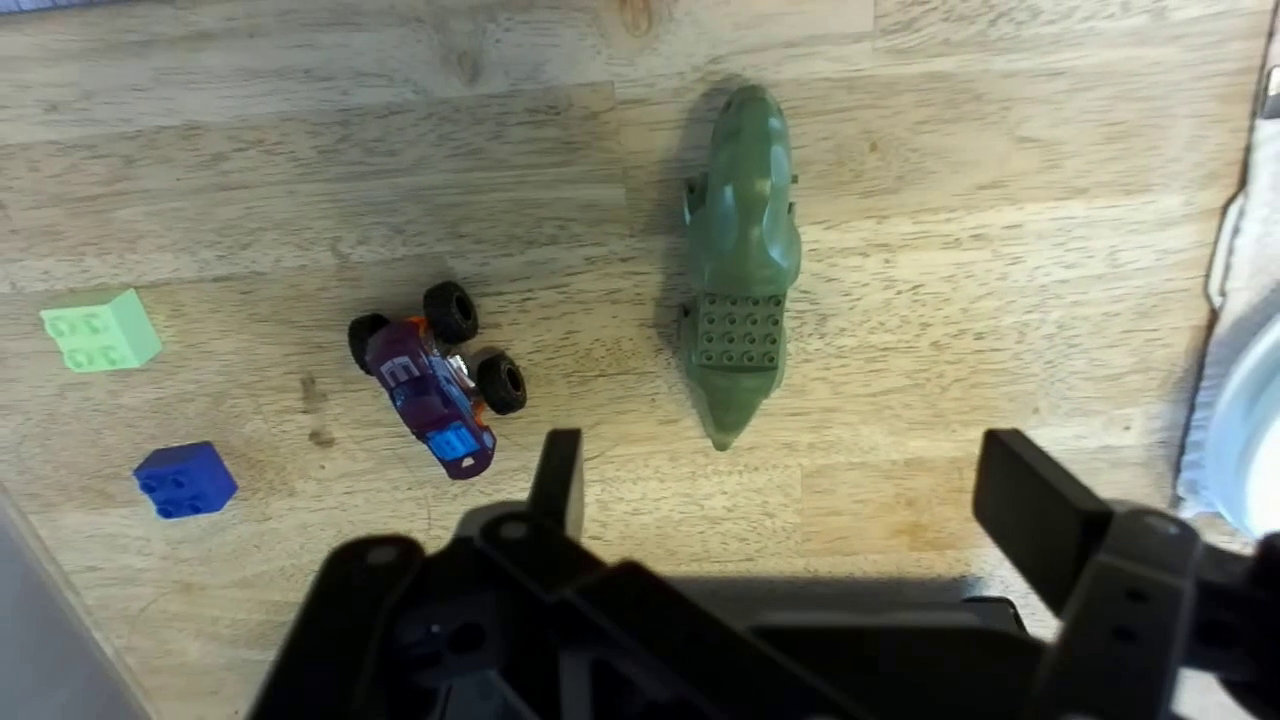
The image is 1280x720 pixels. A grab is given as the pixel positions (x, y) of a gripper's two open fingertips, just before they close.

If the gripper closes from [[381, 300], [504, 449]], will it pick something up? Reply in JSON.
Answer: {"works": true}

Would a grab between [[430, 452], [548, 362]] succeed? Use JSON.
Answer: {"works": true}

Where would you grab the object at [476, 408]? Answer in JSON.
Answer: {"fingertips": [[402, 290], [503, 450]]}

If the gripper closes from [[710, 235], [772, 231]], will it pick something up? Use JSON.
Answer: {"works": false, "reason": "too_narrow"}

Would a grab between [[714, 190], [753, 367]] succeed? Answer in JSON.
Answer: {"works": false, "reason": "too_narrow"}

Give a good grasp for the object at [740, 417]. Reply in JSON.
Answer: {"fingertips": [[662, 286], [808, 290]]}

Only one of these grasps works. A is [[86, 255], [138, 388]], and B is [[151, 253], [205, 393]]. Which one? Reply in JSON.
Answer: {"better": "A", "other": "misses"}

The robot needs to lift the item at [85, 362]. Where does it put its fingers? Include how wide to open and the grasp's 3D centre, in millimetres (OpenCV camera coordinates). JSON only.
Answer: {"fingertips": [[77, 252], [133, 391]], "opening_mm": 72, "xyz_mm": [-250, -19, 341]}

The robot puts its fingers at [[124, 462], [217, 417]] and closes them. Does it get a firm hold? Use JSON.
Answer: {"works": false, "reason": "slips"}

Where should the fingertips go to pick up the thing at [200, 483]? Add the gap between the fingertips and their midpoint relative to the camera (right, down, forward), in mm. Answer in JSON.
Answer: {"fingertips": [[134, 438], [247, 511]], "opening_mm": 65, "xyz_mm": [-236, 57, 382]}

